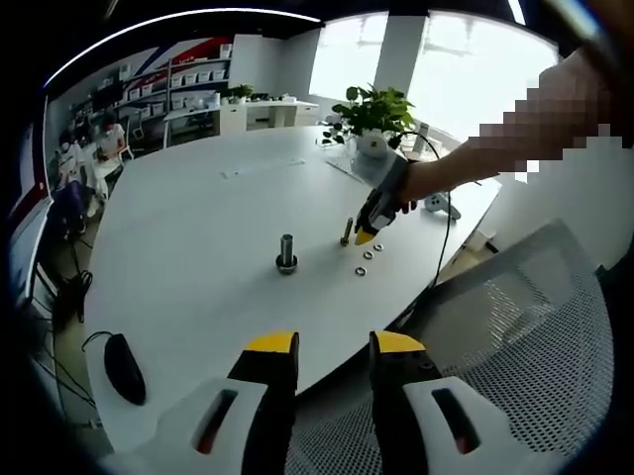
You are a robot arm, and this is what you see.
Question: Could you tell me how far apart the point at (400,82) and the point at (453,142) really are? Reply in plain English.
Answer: The distance separating the point at (400,82) and the point at (453,142) is roughly 1099 millimeters.

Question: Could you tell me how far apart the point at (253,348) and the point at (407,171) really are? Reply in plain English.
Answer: The distance separating the point at (253,348) and the point at (407,171) is roughly 304 millimeters.

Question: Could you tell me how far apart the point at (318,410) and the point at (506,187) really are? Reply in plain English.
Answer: The distance separating the point at (318,410) and the point at (506,187) is roughly 2596 millimeters.

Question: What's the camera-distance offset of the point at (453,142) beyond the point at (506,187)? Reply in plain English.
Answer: Subtracting the depth of the point at (506,187) from that of the point at (453,142) gives 418 millimeters.

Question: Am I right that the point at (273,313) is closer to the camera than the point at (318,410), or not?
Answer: nope

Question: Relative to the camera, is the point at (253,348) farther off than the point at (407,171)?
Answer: nope

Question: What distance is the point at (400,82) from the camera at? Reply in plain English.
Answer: The range from the camera to the point at (400,82) is 2146 millimeters.

